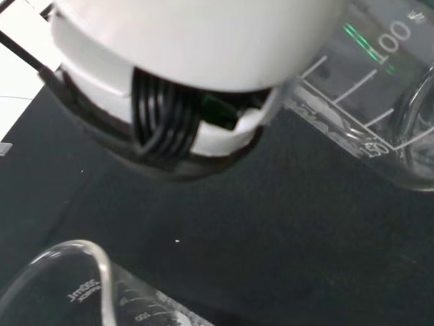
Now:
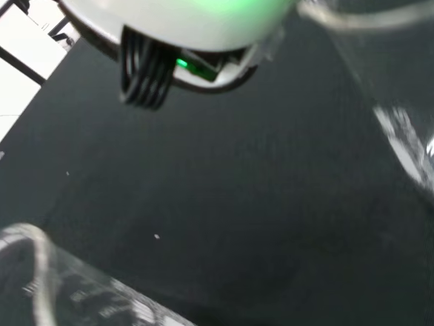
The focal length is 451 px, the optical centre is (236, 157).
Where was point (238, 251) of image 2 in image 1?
[259, 261]
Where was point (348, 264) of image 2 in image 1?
[364, 280]
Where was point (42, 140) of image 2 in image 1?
[53, 135]
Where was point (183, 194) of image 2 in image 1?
[202, 202]
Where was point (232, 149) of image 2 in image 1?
[251, 162]
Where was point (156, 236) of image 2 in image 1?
[177, 241]
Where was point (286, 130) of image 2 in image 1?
[303, 148]
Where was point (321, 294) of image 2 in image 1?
[338, 307]
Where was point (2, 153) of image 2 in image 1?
[10, 145]
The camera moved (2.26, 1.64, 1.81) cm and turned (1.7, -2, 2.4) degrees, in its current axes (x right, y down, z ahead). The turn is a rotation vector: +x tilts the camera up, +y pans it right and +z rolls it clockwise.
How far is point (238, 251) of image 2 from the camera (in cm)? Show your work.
In image 1: (259, 261)
Lens distortion: small
With the camera's turn undone = (259, 261) rotated by (-1.7, 2, -2.4) degrees = (280, 274)
Shift in x = 280 - 238 = 42 px
Pixels from centre = 280 - 236 = 44 px
Depth = (focal length · move right - pixels from centre · move ahead) / shift = (451 · 2.26 - 44 · 1.81) / 42 = (1019.26 - 79.64) / 42 = 939.62 / 42 = 22.4 cm
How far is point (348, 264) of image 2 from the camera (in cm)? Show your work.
In image 1: (364, 280)
Lens distortion: small
With the camera's turn undone = (364, 280) rotated by (-1.7, 2, -2.4) degrees = (388, 290)
Shift in x = 388 - 348 = 40 px
Pixels from centre = 388 - 236 = 152 px
Depth = (focal length · move right - pixels from centre · move ahead) / shift = (451 · 2.26 - 152 · 1.81) / 40 = (1019.26 - 275.12) / 40 = 744.14 / 40 = 18.6 cm
